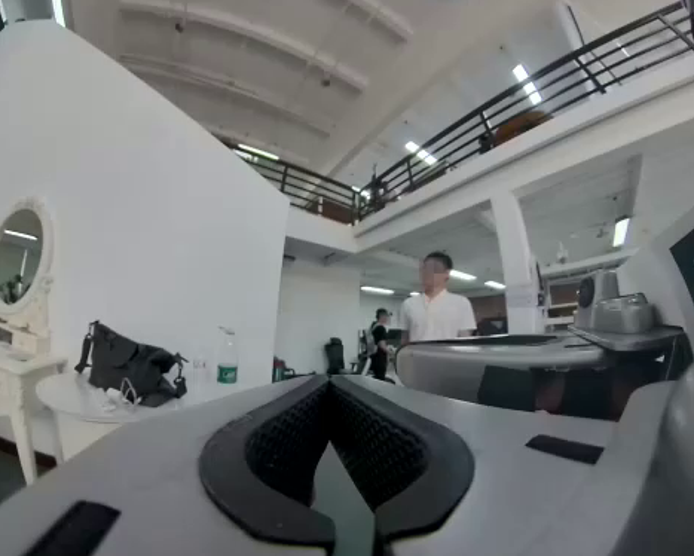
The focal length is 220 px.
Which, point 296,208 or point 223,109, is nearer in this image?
point 296,208

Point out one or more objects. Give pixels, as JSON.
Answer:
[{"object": "table", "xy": [80, 399]}]

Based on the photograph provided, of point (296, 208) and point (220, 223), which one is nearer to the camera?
point (220, 223)

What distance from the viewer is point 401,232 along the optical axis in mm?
2974

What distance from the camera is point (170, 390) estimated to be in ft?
2.213

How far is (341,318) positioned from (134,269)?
12.971ft

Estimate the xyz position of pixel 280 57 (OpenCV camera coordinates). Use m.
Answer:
(-1.193, -4.236, 3.080)

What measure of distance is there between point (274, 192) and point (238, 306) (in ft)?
2.815

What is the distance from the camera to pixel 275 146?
5.373m

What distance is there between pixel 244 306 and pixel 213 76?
5266 mm

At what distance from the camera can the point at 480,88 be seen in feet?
9.233

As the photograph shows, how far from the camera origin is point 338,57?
125.66 inches

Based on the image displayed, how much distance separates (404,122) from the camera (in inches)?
150.95

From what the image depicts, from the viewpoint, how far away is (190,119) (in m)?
1.197

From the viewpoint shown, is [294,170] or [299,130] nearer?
[294,170]

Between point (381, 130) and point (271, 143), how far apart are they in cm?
324.0

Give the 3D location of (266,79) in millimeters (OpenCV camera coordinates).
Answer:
(-1607, -4167, 3551)

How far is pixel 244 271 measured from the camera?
130.7 centimetres
